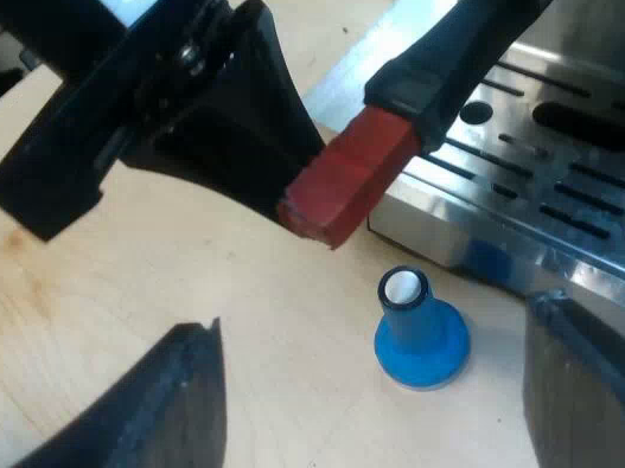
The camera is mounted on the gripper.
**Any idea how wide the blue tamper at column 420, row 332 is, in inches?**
approximately 1.9 in

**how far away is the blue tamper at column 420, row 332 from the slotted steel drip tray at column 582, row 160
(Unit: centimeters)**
approximately 12.4 cm

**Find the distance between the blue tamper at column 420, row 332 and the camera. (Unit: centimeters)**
approximately 35.4 cm

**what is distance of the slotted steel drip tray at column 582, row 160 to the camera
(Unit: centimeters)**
approximately 37.8 cm

